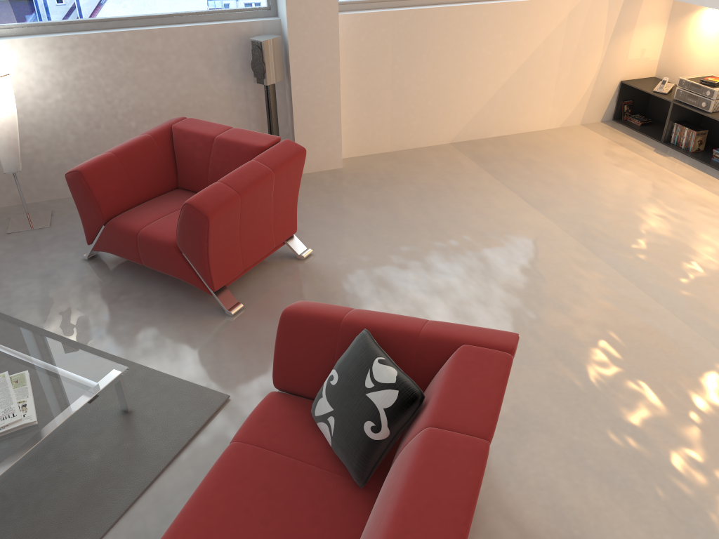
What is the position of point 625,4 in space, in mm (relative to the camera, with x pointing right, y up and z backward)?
(2425, 2418, -5681)

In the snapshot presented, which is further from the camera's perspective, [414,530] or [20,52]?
[20,52]

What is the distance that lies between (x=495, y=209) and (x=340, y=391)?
2.83m

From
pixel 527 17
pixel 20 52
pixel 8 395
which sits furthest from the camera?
pixel 527 17

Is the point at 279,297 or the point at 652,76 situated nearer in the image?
the point at 279,297

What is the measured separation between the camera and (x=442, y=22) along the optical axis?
5.18m

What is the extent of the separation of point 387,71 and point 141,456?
3.75 metres

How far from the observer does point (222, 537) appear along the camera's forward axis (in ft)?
6.34

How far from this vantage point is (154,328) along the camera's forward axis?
3473 mm

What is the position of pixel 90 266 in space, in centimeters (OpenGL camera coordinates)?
(-174, 2, -403)

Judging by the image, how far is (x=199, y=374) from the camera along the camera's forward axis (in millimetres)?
3147

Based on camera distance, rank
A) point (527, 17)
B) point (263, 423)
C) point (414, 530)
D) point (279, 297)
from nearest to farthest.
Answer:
point (414, 530) → point (263, 423) → point (279, 297) → point (527, 17)

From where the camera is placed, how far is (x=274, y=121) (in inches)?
194

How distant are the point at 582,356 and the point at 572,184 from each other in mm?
2187

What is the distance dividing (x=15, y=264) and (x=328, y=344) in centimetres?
272

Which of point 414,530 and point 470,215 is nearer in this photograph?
point 414,530

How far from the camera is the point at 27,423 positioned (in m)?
2.45

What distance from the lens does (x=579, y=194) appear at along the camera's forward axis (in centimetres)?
486

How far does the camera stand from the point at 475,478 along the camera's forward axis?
1.69 meters

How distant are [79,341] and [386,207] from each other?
234 centimetres

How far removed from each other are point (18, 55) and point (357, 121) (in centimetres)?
258

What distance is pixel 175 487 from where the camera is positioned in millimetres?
2568

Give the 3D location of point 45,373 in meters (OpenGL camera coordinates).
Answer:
(-1.37, -0.46, -2.73)
